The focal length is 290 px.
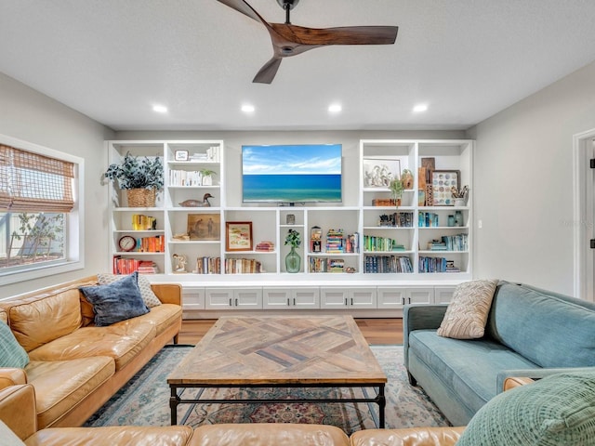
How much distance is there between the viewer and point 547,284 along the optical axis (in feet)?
9.70

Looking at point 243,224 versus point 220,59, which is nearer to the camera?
point 220,59

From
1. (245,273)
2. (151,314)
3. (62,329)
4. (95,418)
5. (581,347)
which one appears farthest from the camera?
(245,273)

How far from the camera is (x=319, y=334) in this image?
7.39ft

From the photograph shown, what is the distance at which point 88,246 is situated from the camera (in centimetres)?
370

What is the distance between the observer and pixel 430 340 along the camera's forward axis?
2.12 metres

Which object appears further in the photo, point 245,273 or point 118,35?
point 245,273

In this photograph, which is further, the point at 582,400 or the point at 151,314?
the point at 151,314

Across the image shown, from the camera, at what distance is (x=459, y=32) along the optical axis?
2.06 meters

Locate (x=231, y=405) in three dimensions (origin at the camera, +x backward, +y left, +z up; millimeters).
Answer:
(-2082, 464, -1293)

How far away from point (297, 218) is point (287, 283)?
100cm

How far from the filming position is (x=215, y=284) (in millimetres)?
3951

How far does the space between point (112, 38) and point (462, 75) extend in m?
2.91

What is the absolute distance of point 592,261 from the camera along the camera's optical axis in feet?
8.57

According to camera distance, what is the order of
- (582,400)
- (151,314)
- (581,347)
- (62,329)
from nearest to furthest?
(582,400) → (581,347) → (62,329) → (151,314)

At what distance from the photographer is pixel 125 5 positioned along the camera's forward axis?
1.81 meters

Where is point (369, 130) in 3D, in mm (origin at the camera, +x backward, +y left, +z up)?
(-4332, -1061, 1362)

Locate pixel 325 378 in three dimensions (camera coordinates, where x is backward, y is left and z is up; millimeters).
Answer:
(-1630, -157, -863)

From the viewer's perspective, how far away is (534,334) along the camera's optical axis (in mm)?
1762

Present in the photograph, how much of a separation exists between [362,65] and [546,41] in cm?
133

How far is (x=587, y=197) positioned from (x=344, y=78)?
242 centimetres

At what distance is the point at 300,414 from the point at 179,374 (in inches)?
34.1

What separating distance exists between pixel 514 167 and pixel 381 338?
249cm
